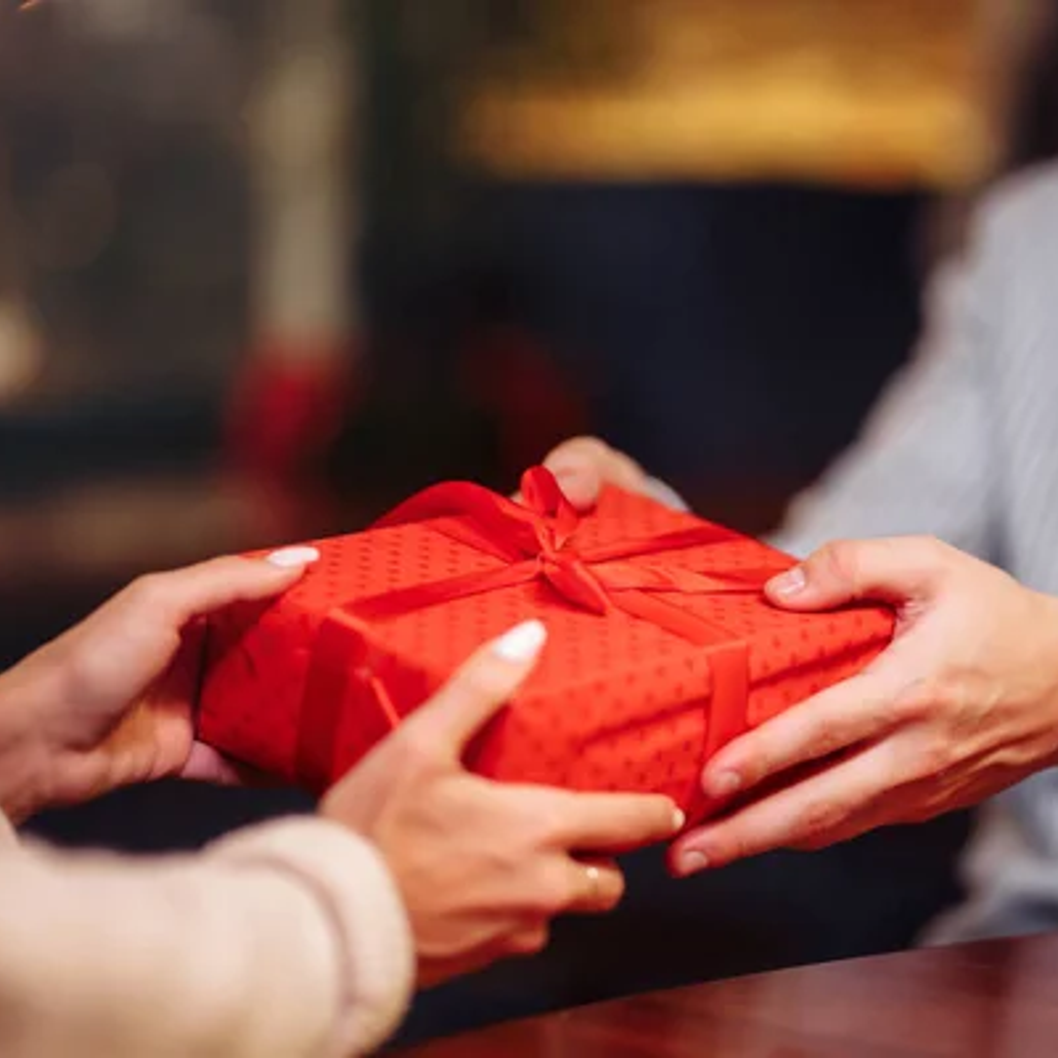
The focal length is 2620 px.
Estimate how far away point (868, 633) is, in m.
0.892
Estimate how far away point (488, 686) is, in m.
0.790
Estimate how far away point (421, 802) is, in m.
0.775
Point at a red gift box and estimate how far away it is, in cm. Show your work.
Position in the image: (596, 673)
Endpoints: (210, 657), (892, 625)
Apparent span = √((892 - 210)² + (657 - 625)²) = 683 px
True span ≈ 22.4 cm
Distance from the camera = focal length · true span / apparent span = 2620 · 22.4 / 683 = 85.9 cm
